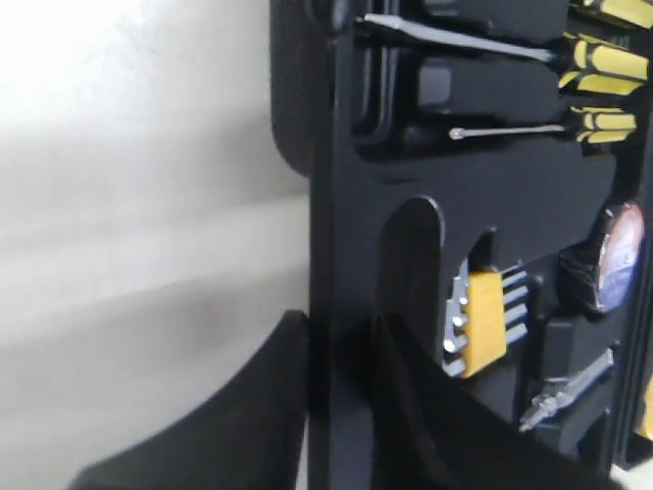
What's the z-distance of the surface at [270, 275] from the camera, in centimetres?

19.4 centimetres.

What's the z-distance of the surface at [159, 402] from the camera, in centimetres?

18.4 centimetres.

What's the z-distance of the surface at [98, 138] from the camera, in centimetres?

15.6 centimetres.

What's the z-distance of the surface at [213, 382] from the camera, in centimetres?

19.2 centimetres.

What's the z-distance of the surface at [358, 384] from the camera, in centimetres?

11.2 centimetres.

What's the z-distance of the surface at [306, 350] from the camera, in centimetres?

10.0 centimetres.

